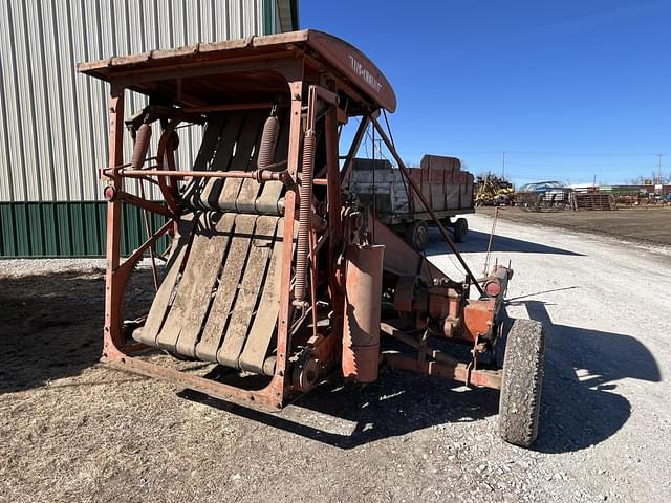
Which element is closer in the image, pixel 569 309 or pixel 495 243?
pixel 569 309

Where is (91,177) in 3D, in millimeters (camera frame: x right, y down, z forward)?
(-5905, -1791, 11438)

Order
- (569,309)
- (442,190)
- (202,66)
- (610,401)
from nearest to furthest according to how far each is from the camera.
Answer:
1. (202,66)
2. (610,401)
3. (569,309)
4. (442,190)

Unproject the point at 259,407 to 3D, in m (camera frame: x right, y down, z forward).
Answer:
(-0.52, 1.06, 3.20)

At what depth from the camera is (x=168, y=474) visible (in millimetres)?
3049

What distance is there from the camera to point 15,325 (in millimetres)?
6164

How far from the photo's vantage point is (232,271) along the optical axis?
3.98 meters

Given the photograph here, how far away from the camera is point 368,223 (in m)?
3.96

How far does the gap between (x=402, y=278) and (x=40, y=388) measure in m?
3.41

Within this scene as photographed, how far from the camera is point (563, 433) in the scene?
12.0 ft

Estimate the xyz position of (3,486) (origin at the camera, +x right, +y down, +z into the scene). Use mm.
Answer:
(-2029, 1439, 2887)

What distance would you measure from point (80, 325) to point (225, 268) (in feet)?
10.8

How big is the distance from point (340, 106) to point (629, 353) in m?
4.41

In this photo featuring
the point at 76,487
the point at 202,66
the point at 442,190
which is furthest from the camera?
the point at 442,190

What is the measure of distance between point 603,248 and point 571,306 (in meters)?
9.17

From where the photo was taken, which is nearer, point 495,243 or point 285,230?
point 285,230

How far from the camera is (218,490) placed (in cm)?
290

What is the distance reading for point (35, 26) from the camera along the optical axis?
10992mm

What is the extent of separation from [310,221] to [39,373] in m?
3.31

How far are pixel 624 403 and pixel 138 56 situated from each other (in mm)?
4963

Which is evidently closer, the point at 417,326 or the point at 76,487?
the point at 76,487

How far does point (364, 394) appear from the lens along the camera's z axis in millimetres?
4250

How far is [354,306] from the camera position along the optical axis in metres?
3.55
